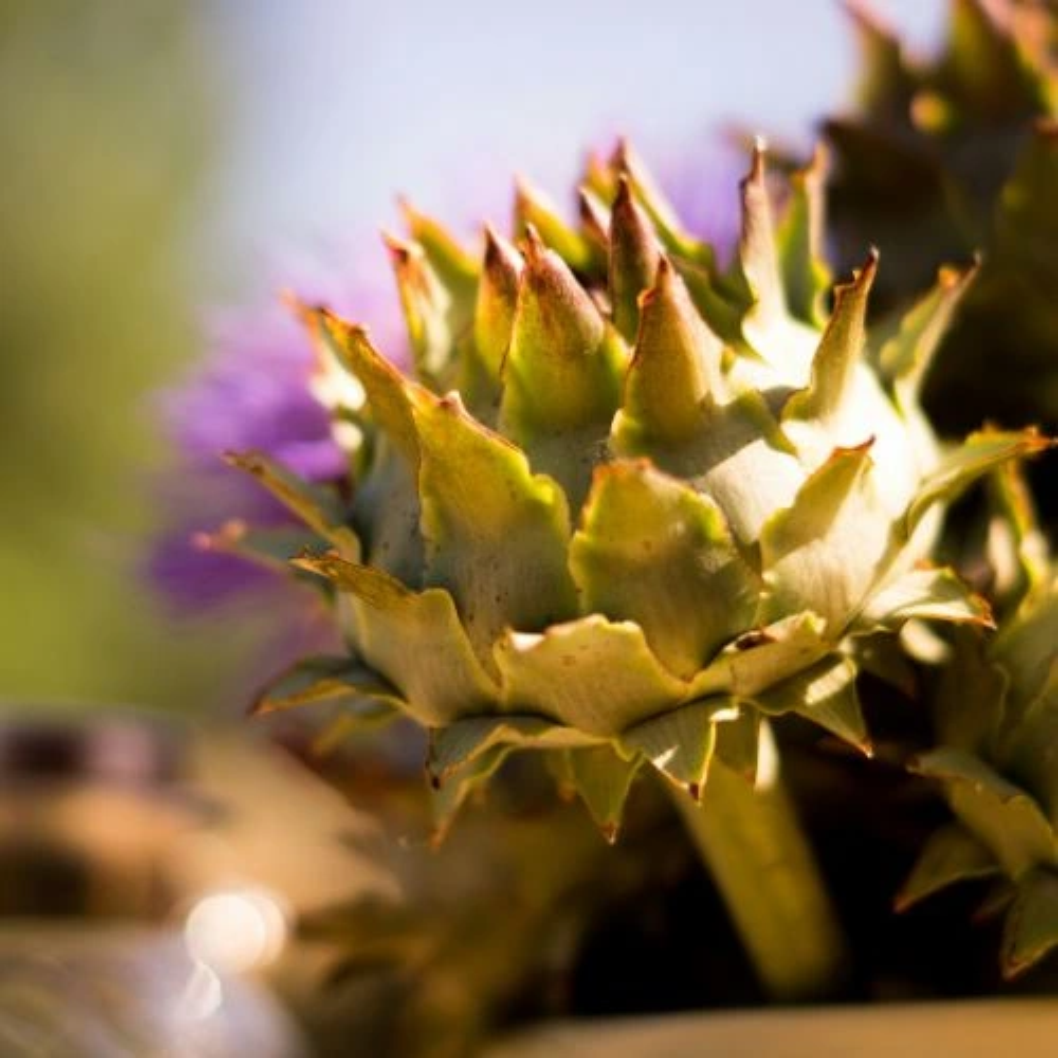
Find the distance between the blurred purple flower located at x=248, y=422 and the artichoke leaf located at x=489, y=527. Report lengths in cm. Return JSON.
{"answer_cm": 13.2}

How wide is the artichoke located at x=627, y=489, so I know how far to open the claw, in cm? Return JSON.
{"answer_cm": 10.0}

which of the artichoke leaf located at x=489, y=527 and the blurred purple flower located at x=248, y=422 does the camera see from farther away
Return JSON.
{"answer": "blurred purple flower"}

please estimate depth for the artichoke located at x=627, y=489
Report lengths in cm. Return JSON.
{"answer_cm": 33.9}

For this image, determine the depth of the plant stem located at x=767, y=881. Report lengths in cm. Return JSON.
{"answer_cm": 39.5}

